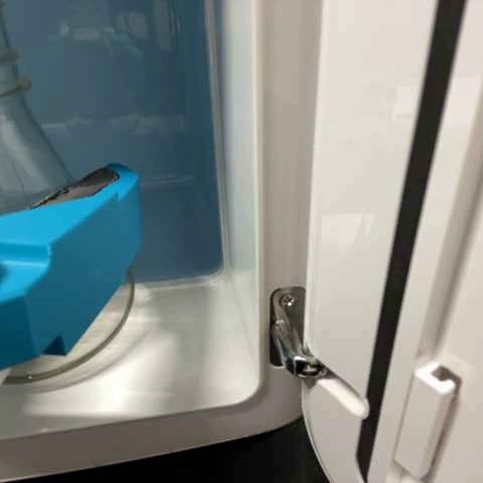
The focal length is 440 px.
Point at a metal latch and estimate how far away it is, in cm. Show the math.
Position in the image: (289, 354)
Opposite edges: (277, 290), (302, 377)
Apparent size = √((302 − 277)² + (377 − 290)²) = 91 px
True size ≈ 2.9 cm
Distance = focal length × true size / apparent size = 440 × 2.9 / 91 = 14.0 cm
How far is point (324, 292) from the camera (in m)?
0.127
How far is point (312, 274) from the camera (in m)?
0.131
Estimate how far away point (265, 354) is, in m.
0.160
